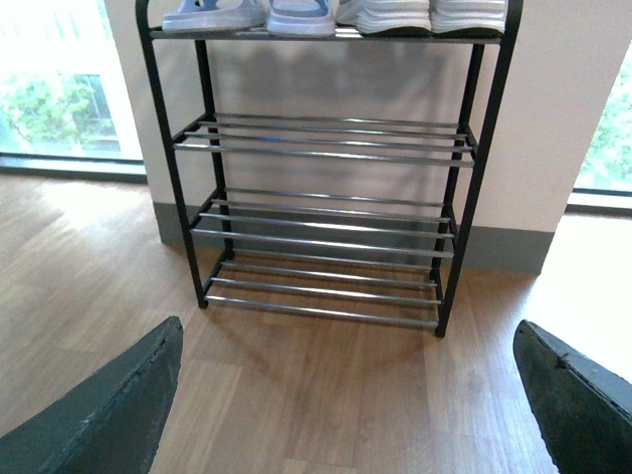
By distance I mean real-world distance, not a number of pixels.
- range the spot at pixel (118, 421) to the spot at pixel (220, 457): 60.0 centimeters.
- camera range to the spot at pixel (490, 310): 82.2 centimeters.
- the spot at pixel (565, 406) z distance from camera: 8.0 centimeters.
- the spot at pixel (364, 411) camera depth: 63.8 centimeters.
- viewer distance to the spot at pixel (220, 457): 58.4 centimeters.
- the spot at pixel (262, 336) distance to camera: 77.1 centimeters.
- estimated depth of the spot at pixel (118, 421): 7.1 centimeters.
